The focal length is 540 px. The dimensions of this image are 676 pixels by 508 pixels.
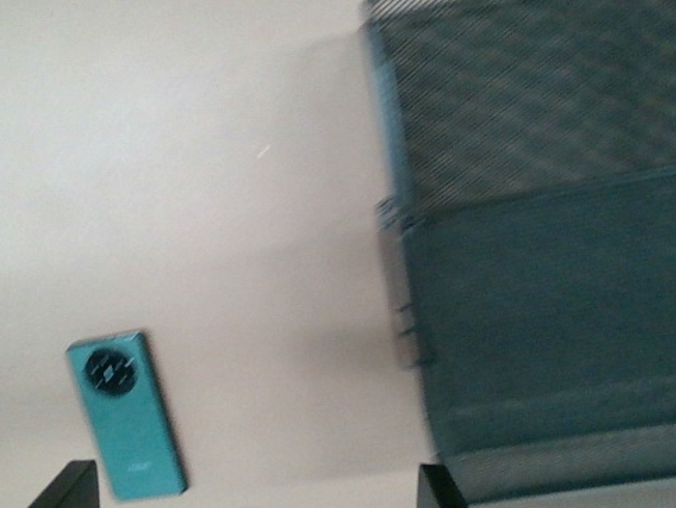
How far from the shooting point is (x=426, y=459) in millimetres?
474

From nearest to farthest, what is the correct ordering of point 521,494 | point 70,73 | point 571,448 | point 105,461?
point 521,494 < point 571,448 < point 70,73 < point 105,461

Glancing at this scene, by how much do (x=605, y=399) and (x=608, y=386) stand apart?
1.1 centimetres

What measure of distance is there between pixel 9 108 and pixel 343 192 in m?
0.283

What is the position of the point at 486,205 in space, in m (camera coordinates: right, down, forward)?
(0.116, -0.038, 0.437)

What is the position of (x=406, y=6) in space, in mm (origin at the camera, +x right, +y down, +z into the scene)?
(50, -184, 415)

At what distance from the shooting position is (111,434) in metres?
0.465

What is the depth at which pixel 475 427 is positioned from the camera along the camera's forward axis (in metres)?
0.450

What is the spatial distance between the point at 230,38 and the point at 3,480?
456mm

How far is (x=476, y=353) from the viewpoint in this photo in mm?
450

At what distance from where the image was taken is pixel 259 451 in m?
0.477

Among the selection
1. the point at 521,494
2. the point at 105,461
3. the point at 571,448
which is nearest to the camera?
the point at 521,494

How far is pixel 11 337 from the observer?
1.516 ft

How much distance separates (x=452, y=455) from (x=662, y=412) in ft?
0.611

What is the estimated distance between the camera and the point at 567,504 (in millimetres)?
340

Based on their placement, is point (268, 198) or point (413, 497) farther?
point (413, 497)

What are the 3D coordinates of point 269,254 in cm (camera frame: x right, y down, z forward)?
(-5.7, 0.0, 44.8)

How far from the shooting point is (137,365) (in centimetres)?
45.4

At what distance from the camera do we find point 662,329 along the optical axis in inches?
17.61

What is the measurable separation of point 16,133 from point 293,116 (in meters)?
0.231

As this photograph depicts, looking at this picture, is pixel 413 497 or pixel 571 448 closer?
pixel 571 448

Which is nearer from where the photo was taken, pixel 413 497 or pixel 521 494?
pixel 521 494

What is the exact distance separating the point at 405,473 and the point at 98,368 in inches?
11.25
